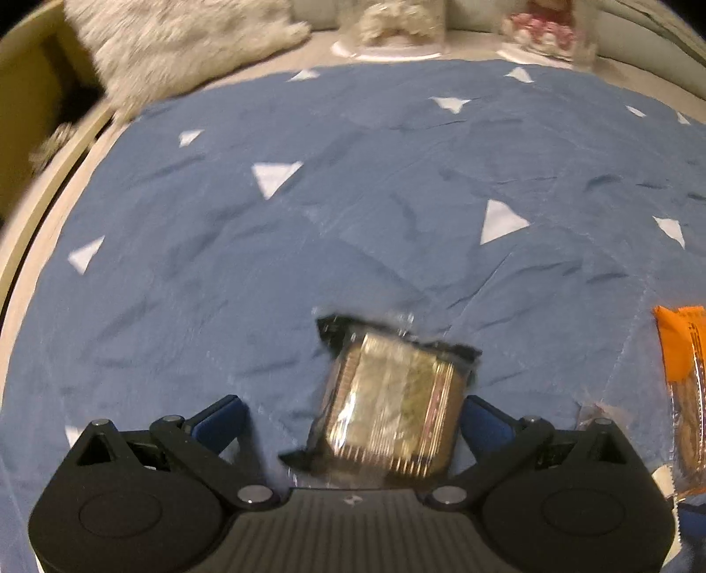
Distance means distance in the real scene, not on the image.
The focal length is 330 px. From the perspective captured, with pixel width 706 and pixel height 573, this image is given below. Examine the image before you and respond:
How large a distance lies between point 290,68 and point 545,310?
1.511 ft

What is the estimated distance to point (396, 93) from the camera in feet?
0.891

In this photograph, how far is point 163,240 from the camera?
0.670 feet

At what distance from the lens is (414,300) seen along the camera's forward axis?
0.176 m

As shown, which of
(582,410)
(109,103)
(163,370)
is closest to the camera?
(582,410)

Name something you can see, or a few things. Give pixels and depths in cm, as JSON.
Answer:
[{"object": "dark wrapped cake snack", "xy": [392, 405], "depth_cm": 12.9}]

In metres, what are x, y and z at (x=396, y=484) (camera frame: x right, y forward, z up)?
(0.017, 0.116, -0.063)

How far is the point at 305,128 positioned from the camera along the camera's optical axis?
254 mm

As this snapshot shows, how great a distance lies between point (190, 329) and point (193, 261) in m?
0.051

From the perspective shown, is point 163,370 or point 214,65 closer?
point 163,370

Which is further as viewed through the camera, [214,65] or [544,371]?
[214,65]

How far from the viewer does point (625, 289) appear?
162 millimetres

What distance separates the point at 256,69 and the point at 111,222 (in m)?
0.343

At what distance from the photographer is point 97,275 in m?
0.194

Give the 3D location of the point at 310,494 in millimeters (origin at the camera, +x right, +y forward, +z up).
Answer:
(-9, 62, -36)

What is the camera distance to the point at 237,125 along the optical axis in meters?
0.265

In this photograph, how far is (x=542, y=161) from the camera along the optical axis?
8.35 inches

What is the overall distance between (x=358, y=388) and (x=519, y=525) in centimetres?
9.1
